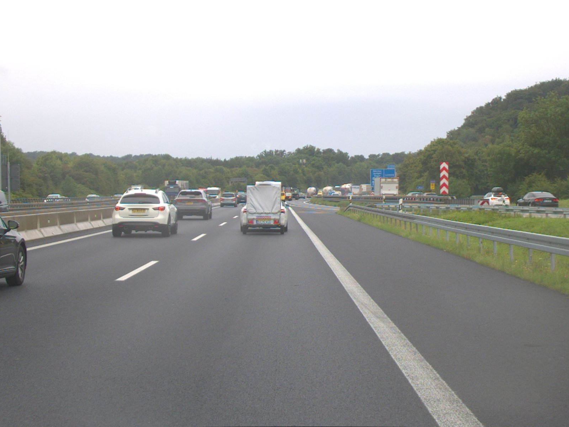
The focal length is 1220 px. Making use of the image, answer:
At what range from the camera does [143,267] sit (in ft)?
79.5

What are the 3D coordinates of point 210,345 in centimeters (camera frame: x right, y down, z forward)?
(-73, 129, 1200)

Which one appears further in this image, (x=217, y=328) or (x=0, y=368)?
(x=217, y=328)

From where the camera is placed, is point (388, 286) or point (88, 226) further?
point (88, 226)

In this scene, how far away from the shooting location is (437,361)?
432 inches

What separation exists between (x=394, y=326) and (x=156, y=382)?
15.8 feet

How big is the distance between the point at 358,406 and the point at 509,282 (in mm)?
12466

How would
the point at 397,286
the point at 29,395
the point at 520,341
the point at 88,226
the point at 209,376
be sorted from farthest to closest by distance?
the point at 88,226
the point at 397,286
the point at 520,341
the point at 209,376
the point at 29,395

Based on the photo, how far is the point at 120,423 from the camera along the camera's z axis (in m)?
8.22

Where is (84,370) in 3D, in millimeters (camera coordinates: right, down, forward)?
(-1700, 1321, 10374)

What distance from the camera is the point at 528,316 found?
15.2m

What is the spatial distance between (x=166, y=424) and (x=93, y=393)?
128cm

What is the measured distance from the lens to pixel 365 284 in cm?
2019

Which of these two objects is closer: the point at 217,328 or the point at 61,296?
the point at 217,328

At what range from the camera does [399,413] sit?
847 centimetres

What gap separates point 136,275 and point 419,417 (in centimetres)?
1410

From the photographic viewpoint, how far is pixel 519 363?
35.9 feet

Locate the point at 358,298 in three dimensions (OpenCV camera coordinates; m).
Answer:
(1.07, 1.22, 17.64)

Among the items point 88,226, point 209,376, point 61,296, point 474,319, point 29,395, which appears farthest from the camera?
point 88,226

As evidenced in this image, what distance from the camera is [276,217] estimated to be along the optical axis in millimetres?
43751

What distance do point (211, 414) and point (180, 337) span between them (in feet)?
14.4

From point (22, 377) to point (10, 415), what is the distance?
5.94 feet

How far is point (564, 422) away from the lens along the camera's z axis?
8250 millimetres
